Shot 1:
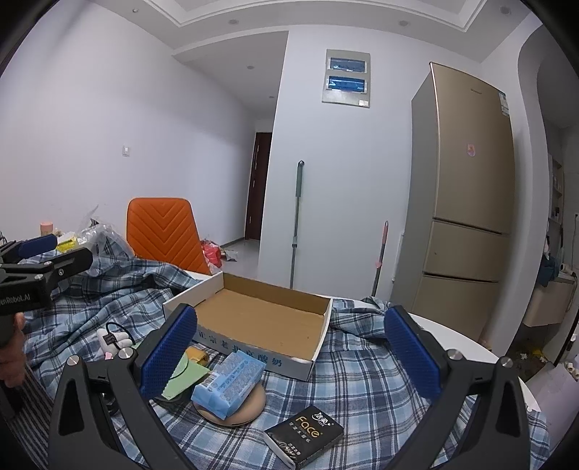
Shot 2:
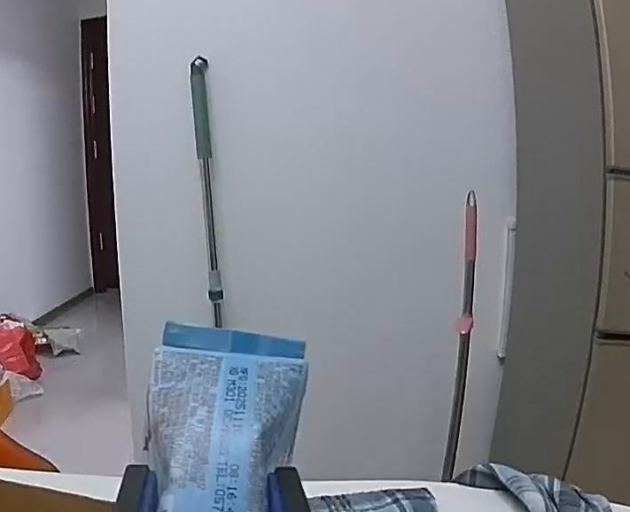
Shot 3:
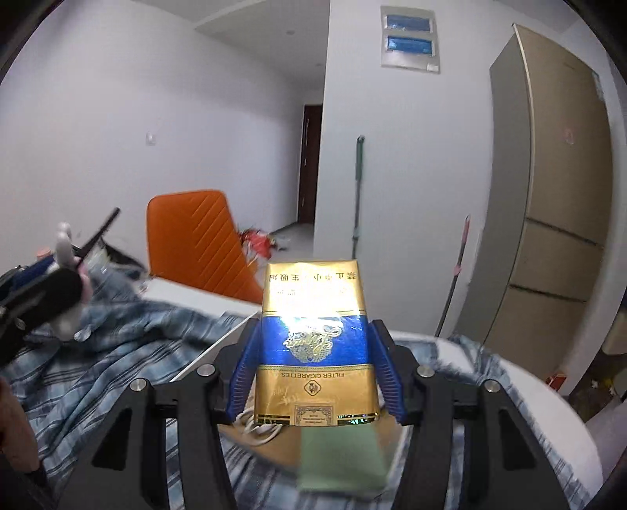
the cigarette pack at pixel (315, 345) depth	10.5 cm
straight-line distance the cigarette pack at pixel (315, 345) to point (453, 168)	127.5 cm
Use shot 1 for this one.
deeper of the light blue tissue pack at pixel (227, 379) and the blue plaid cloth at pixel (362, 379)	the blue plaid cloth
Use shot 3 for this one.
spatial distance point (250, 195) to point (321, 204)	179.1 cm
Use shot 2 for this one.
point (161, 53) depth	119.8 cm
